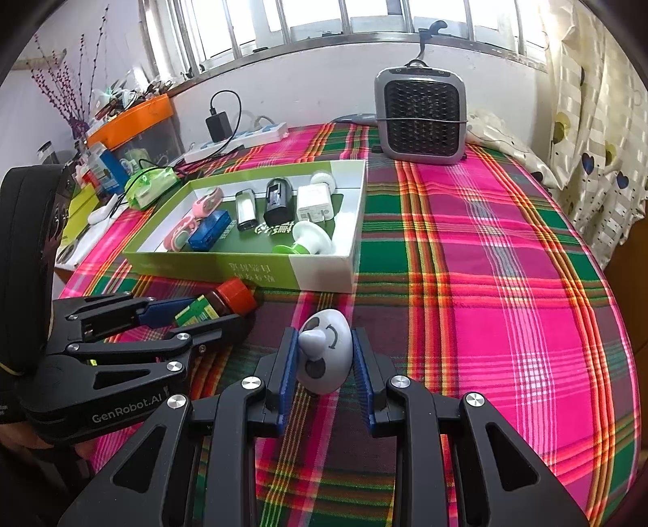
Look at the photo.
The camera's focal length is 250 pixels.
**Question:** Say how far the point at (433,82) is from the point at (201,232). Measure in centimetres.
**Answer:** 30.9cm

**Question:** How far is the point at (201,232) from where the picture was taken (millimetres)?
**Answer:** 227mm

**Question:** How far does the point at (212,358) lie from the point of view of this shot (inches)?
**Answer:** 5.9in

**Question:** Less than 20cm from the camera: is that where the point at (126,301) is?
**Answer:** yes

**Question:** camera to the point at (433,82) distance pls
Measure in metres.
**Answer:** 0.205m

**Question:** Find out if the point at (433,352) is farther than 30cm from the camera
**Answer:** no

